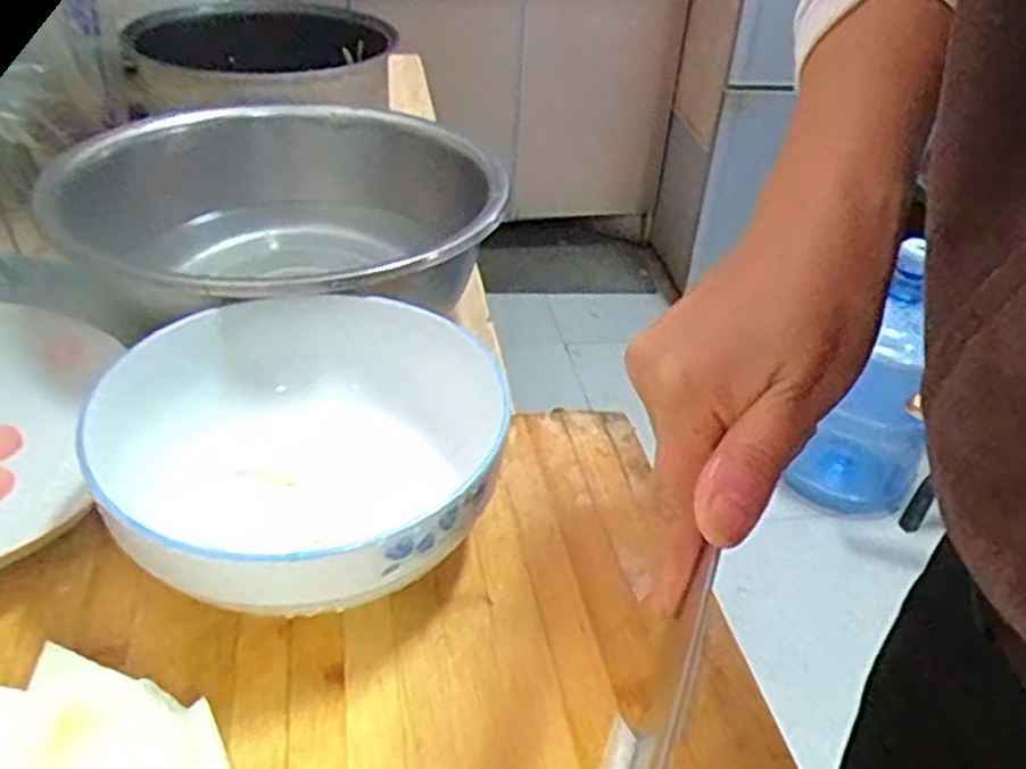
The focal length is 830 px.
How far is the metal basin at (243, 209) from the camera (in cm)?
57.8
